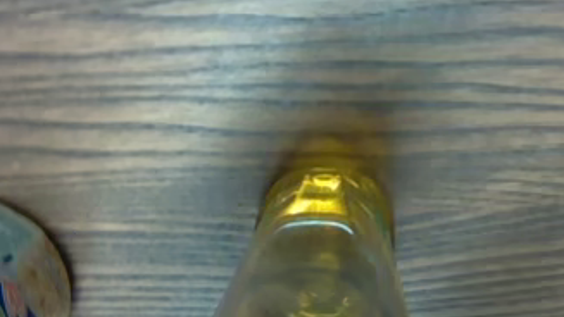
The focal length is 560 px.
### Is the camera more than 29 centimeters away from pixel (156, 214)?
No

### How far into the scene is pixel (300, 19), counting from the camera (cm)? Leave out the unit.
18.0

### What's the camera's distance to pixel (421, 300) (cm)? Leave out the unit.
19.2

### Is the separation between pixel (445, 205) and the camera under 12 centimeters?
No

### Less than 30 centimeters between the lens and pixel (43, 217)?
Yes

